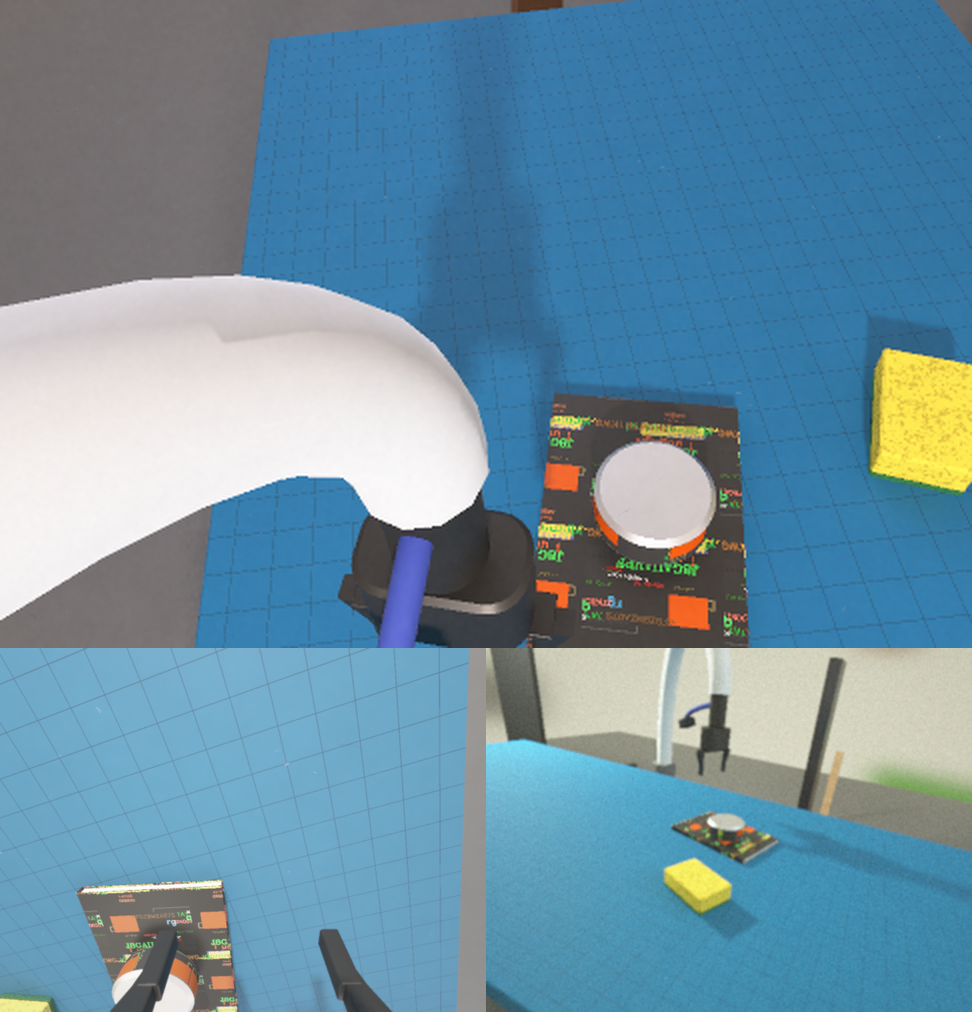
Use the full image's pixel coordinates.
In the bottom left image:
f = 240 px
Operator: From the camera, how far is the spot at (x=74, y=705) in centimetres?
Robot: 18.5
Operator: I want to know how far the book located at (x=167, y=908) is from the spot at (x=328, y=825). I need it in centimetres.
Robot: 17.8
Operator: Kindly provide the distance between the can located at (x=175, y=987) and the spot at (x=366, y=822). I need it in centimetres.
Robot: 24.1
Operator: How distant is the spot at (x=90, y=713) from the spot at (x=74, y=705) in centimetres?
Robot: 1.2
